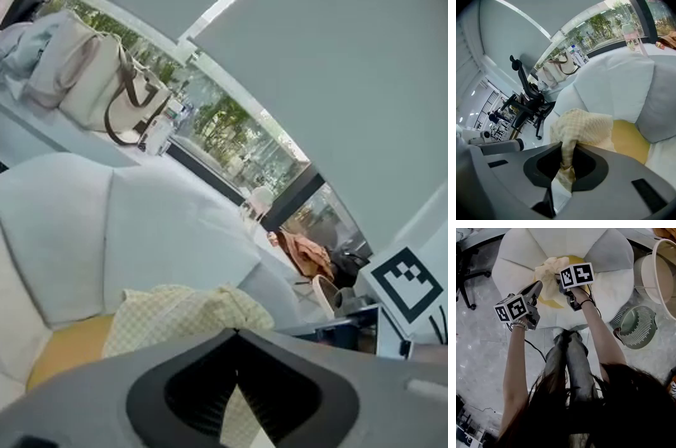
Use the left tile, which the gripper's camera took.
- point x=274, y=59 vs point x=354, y=197 farther: point x=354, y=197
- point x=337, y=223/point x=304, y=144 closer to camera: point x=304, y=144
- point x=274, y=59 to point x=180, y=137 straight line: 64.6 cm
- camera-to-point x=316, y=234 distance: 144.9 cm
- camera-to-point x=187, y=117 distance: 101.4 cm
